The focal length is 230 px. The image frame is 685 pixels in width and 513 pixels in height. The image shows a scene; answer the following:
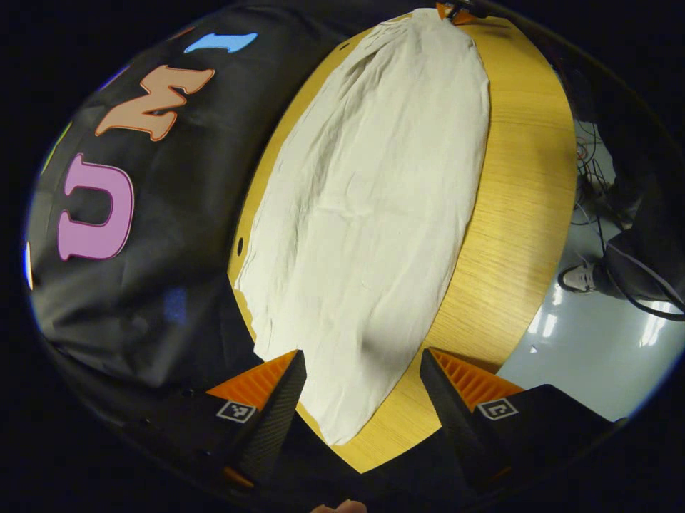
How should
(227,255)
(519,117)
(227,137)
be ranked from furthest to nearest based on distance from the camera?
(227,255) → (227,137) → (519,117)

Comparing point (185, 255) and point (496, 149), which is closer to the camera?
point (496, 149)

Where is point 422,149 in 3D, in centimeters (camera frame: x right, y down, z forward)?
(6.4, -10.2, 16.2)

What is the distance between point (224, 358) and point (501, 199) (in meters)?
0.880

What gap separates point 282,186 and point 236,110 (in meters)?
0.473

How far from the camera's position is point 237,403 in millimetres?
73

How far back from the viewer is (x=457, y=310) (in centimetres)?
12.7

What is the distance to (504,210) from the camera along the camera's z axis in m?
0.111

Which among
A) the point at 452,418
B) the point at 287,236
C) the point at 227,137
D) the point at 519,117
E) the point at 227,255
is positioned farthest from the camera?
the point at 227,255

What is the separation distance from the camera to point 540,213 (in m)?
0.092

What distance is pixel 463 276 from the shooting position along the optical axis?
0.420 ft

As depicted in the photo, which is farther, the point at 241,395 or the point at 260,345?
the point at 260,345

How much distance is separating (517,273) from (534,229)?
0.032m

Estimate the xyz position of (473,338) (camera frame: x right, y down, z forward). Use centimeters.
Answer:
(7.9, 5.8, 11.5)

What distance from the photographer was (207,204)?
0.588 m

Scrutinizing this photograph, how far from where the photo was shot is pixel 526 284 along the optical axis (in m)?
0.096

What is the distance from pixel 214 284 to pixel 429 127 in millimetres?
740

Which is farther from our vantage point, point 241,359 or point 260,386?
point 241,359

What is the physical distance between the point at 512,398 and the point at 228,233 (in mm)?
766

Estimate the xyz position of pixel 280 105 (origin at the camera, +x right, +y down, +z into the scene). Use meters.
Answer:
(-0.231, -0.594, 0.605)

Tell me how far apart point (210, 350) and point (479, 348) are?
80.1cm

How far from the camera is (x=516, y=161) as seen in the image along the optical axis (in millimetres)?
103

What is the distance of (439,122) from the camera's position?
0.149 meters
